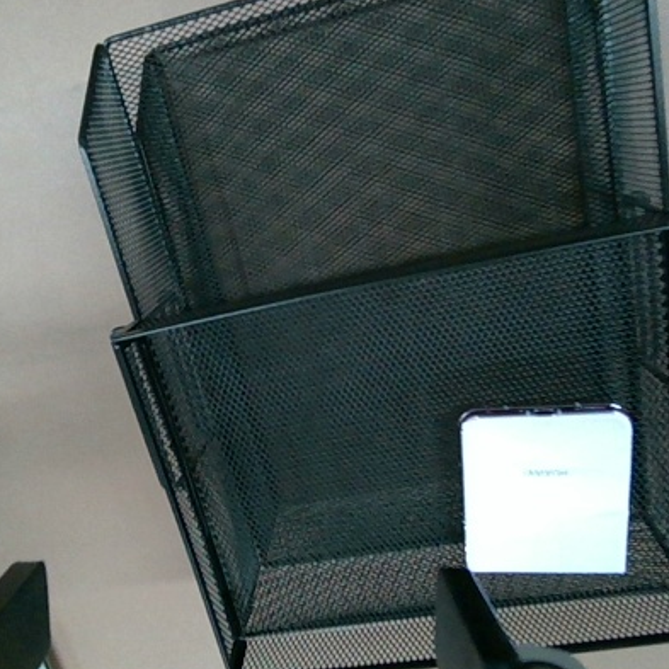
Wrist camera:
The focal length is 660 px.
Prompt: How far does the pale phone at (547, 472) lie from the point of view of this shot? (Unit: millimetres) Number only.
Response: 299

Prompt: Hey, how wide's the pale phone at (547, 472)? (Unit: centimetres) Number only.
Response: 7.4

